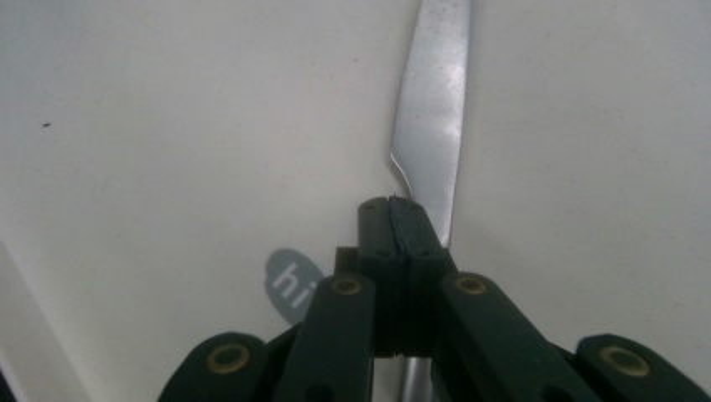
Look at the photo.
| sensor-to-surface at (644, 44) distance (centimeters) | 11.6 |
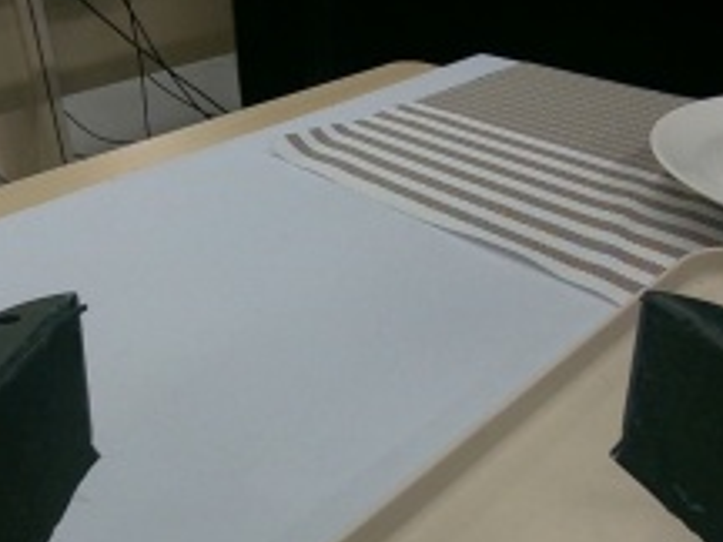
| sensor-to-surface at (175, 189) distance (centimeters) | 47.1 |
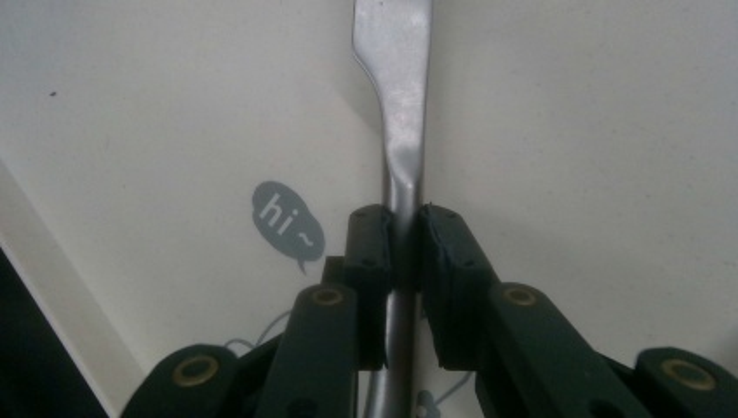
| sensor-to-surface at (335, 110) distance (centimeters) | 12.8 |
